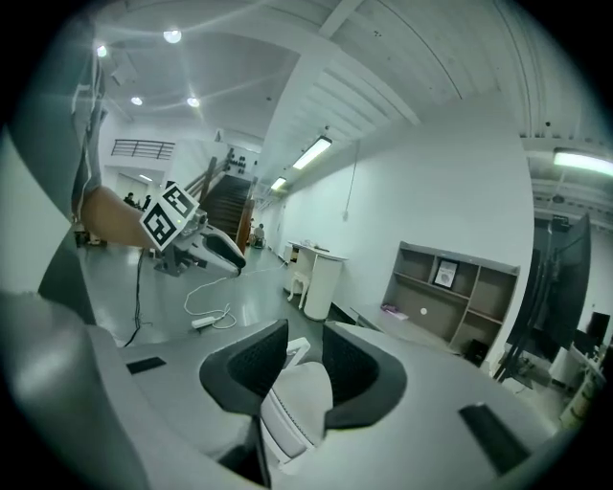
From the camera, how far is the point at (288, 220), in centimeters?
442 cm.
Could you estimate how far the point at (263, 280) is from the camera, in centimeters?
232 cm.
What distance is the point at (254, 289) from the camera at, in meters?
1.90 m.
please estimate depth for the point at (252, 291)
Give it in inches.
72 in.
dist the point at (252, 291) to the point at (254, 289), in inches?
3 in.
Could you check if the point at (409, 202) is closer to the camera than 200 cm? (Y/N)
Y.
